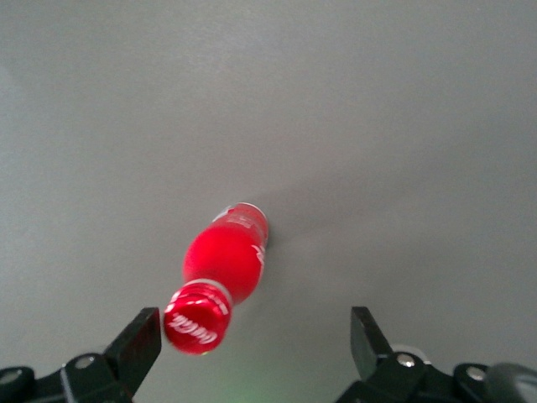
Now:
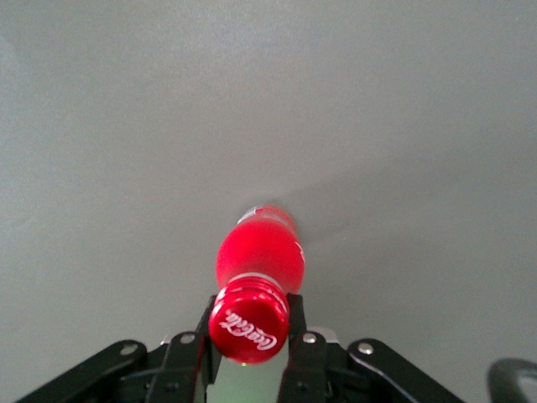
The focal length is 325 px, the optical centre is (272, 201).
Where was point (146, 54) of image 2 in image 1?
[129, 69]
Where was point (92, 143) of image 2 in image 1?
[83, 155]
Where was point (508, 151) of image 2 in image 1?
[484, 136]
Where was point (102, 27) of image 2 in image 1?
[88, 47]
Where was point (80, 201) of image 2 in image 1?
[74, 211]
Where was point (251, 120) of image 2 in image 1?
[230, 123]
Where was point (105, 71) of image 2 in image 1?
[92, 87]
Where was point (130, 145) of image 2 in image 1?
[118, 154]
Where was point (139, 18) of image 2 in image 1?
[121, 36]
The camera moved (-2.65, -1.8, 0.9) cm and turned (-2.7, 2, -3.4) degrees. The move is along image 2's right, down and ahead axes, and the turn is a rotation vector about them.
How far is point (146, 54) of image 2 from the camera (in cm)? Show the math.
Match in image 1: (129, 69)
Lens distortion: small
With the camera's turn undone = (129, 69) rotated by (2.7, -2, 3.4) degrees = (121, 40)
Disparity in x = 121 - 146 = -25 px
Pixels from centre = 121 - 272 = -151 px
Depth = (focal length * move right - pixels from centre * move ahead) / disparity = (325 * (-2.65) - (-151) * 0.9) / (-25) = (-861.25 - (-135.9)) / (-25) = -725.35 / (-25) = 29.0 cm
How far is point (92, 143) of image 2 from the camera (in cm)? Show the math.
Match in image 1: (83, 155)
Lens distortion: small
With the camera's turn undone = (83, 155) rotated by (2.7, -2, 3.4) degrees = (69, 126)
Disparity in x = 69 - 92 = -23 px
Pixels from centre = 69 - 272 = -203 px
Depth = (focal length * move right - pixels from centre * move ahead) / disparity = (325 * (-2.65) - (-203) * 0.9) / (-23) = (-861.25 - (-182.7)) / (-23) = -678.55 / (-23) = 29.5 cm
